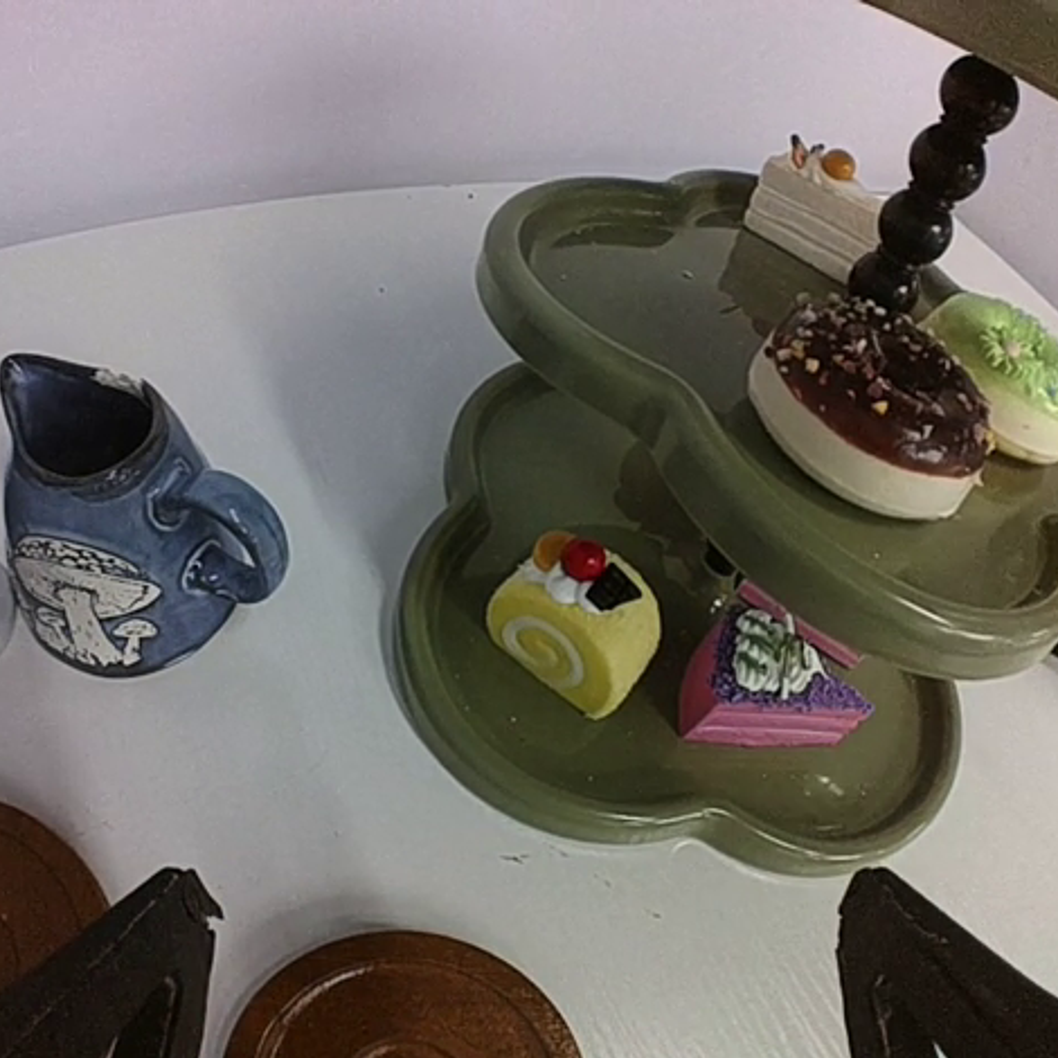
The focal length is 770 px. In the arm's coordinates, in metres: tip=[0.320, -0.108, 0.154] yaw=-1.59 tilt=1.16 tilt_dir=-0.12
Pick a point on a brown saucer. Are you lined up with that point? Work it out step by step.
Brown saucer: at (399, 1002)
Where the gripper would land if lowered vertically: (426, 1004)
Offset right in the picture: about -0.009 m
Offset up in the picture: about 0.000 m
Picture right, in the arm's axes = (cos(yaw), sin(yaw)) = (cos(-1.59), sin(-1.59)) = (-0.019, -1.000)
Picture up, in the arm's axes = (-sin(yaw), cos(yaw)) = (1.000, -0.019)
Move = offset right * picture right + offset up * picture up = -0.009 * (-0.019, -1.000) + 0.000 * (1.000, -0.019) = (0.000, 0.009) m
New position = tip + move = (0.320, -0.108) + (0.000, 0.009) = (0.320, -0.099) m
Distance to move = sqrt(0.000^2 + 0.009^2) = 0.009 m
Lined up (within 0.02 m)? 0.009 < 0.02, so yes
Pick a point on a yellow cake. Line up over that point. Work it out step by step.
Yellow cake: at (575, 617)
Where the gripper would land if lowered vertically: (426, 1004)
Offset right in the picture: about 0.037 m
Offset up in the picture: about 0.121 m
Picture right, in the arm's axes = (cos(yaw), sin(yaw)) = (cos(-1.59), sin(-1.59)) = (-0.019, -1.000)
Picture up, in the arm's axes = (-sin(yaw), cos(yaw)) = (1.000, -0.019)
Move = offset right * picture right + offset up * picture up = 0.037 * (-0.019, -1.000) + 0.121 * (1.000, -0.019) = (0.120, -0.039) m
New position = tip + move = (0.320, -0.108) + (0.120, -0.039) = (0.440, -0.147) m
Distance to move = sqrt(0.120^2 + (-0.039)^2) = 0.126 m
Lined up before the move (within 0.02 m)? 0.126 >= 0.02, so no
